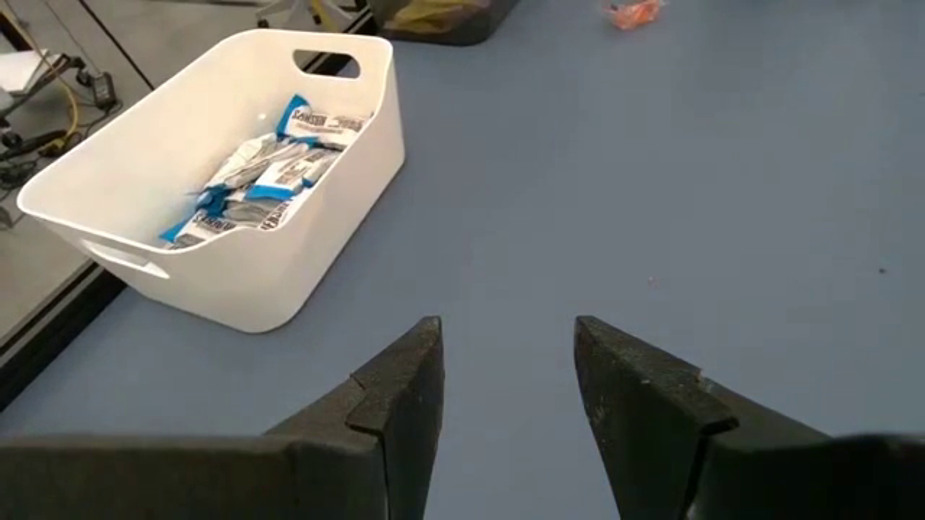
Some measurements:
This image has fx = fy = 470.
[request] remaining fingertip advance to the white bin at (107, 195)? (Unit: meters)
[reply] Something like 0.174 meters.
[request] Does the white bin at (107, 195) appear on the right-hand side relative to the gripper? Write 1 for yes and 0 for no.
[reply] 0
